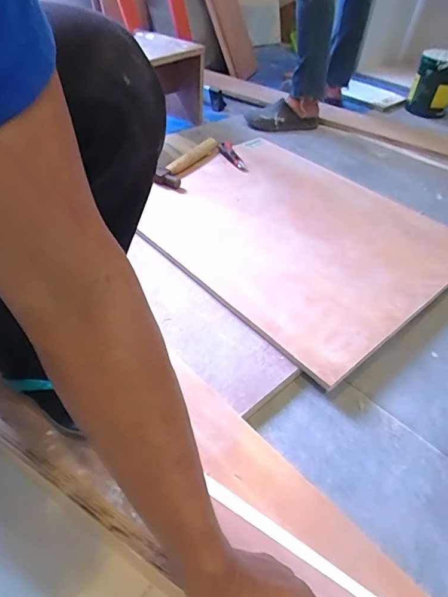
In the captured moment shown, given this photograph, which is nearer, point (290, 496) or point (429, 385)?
point (290, 496)

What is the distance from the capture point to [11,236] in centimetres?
20.5

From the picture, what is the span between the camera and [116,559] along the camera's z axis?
426mm

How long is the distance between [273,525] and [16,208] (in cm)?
43.7

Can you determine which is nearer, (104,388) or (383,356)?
(104,388)

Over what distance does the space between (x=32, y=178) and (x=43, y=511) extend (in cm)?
42.4

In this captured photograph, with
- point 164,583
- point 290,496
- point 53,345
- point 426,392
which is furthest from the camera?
point 426,392

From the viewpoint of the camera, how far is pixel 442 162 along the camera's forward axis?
133.9 centimetres

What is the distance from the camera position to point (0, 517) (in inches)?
17.83

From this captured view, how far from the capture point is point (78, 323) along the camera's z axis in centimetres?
24.2

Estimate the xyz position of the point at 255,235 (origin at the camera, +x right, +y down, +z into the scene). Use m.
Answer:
(0.073, -0.147, 0.954)

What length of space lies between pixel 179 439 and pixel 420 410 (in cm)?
52.3

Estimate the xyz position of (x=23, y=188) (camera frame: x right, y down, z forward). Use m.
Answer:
(-0.096, -0.052, 0.193)

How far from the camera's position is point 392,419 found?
64.4cm

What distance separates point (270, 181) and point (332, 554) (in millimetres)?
918

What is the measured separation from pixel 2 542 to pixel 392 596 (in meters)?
0.43

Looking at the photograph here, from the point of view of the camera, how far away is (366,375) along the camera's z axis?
707 mm

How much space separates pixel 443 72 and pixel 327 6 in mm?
499

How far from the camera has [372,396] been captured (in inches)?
26.69

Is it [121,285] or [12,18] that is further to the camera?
[121,285]

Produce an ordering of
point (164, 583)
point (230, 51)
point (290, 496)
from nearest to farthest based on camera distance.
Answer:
point (164, 583) → point (290, 496) → point (230, 51)

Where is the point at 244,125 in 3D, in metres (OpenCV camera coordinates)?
(0.078, -0.643, 1.540)

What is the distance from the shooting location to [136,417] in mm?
267
